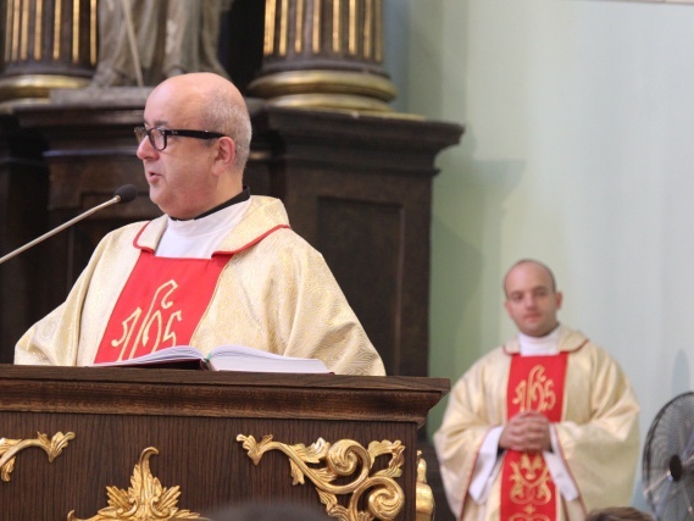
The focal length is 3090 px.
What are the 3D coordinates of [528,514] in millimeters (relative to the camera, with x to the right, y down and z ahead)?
(783, 1093, 13305)

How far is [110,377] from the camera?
566cm

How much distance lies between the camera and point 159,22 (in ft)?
45.9

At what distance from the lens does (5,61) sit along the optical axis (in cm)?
1464

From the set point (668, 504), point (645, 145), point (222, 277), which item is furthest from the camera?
point (645, 145)

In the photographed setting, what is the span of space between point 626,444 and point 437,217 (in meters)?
2.84

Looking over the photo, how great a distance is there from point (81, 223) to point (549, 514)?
2.36m

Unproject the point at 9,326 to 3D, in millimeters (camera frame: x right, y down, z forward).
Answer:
(-1493, 291, 13655)

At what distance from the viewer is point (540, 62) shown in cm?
1570

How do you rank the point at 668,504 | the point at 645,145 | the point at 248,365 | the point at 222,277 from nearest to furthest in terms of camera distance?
the point at 248,365
the point at 222,277
the point at 668,504
the point at 645,145

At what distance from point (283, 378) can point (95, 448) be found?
0.39m

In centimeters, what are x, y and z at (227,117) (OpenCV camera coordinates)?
(-31, -38, 813)

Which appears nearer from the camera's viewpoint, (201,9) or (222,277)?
(222,277)

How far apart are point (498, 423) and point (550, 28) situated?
2.73 meters

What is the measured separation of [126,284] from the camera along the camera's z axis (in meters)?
8.29

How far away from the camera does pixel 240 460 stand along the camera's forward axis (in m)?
5.77

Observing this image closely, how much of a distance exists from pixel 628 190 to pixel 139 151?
7.27 m

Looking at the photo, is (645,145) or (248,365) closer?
(248,365)

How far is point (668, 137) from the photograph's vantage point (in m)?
14.4

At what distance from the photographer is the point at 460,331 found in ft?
51.8

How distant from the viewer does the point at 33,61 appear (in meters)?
14.2

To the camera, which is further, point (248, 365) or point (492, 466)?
point (492, 466)

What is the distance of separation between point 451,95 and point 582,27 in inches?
30.9
